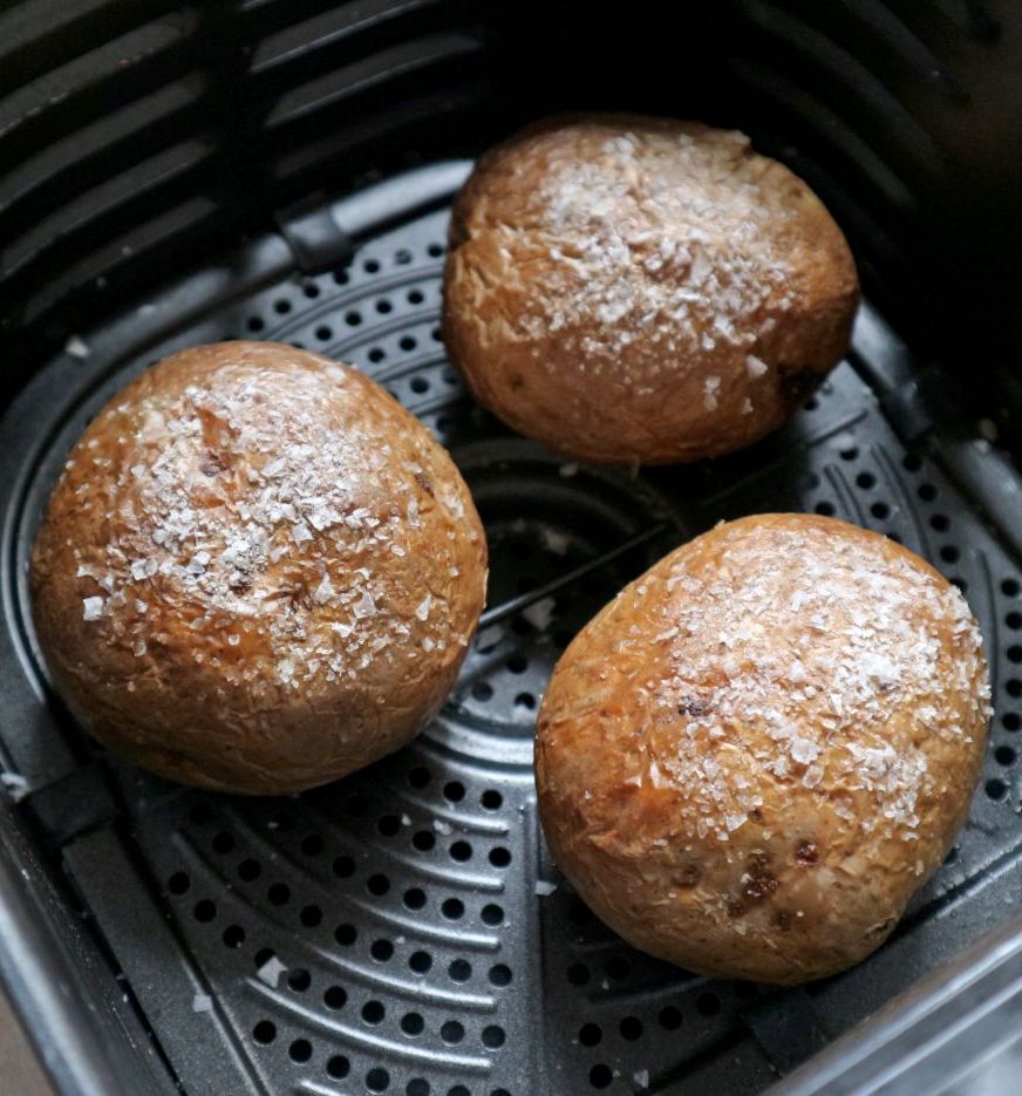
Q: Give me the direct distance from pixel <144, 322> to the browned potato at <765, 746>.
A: 181 mm
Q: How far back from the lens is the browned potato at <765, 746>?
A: 373 mm
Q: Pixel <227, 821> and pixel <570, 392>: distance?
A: 111 mm
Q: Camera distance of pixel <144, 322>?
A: 470 mm
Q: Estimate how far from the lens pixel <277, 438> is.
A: 394 mm
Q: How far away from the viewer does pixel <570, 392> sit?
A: 424 mm
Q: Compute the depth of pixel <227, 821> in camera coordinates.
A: 427 mm
